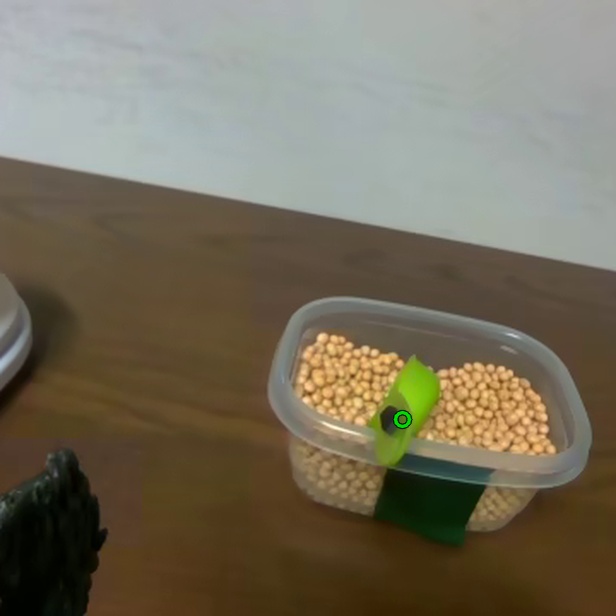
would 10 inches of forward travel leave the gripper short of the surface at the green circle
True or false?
False.
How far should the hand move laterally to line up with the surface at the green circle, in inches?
Right 0.7 inches.
